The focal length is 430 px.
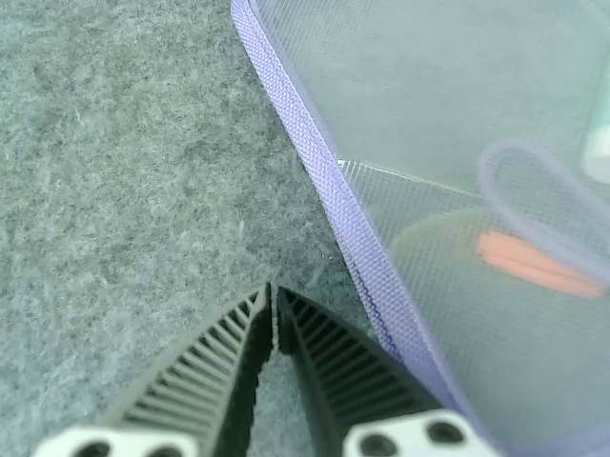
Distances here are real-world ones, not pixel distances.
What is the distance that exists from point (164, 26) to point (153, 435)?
0.166m

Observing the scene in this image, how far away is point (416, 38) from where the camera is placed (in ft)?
0.570

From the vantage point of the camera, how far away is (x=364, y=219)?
144 millimetres

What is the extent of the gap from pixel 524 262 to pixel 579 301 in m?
0.021

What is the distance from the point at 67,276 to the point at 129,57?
0.092 m

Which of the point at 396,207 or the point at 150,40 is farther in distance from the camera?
the point at 150,40

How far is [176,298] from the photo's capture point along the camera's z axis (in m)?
0.152

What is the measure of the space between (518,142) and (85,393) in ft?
0.579

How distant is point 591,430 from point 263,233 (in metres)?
0.122

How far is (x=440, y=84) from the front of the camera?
16.8cm

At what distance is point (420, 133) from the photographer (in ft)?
0.534

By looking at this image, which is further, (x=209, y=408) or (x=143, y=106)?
(x=143, y=106)

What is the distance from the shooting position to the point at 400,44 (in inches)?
6.83

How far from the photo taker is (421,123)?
164 mm

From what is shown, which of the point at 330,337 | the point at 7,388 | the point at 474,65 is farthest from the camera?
the point at 474,65

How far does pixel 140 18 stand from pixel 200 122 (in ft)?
0.190

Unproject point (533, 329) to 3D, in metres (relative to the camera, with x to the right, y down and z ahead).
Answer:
(0.076, 0.033, 0.142)

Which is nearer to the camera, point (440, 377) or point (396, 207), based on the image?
point (440, 377)

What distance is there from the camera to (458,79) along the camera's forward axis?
0.551 feet

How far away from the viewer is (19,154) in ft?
0.559

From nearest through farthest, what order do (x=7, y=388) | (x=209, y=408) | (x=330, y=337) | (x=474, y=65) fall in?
1. (x=209, y=408)
2. (x=330, y=337)
3. (x=7, y=388)
4. (x=474, y=65)

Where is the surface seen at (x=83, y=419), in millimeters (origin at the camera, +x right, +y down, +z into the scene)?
(-73, 63, 143)

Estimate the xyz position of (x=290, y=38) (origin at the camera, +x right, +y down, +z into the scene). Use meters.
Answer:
(-0.005, -0.078, 0.177)
